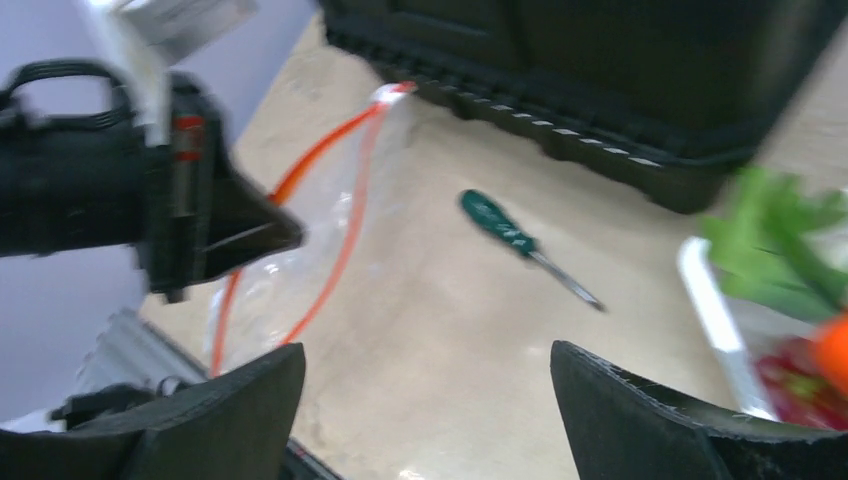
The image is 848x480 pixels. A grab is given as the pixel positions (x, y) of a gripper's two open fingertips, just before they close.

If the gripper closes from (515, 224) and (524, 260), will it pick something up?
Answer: No

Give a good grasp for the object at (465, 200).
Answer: [[484, 246], [518, 210]]

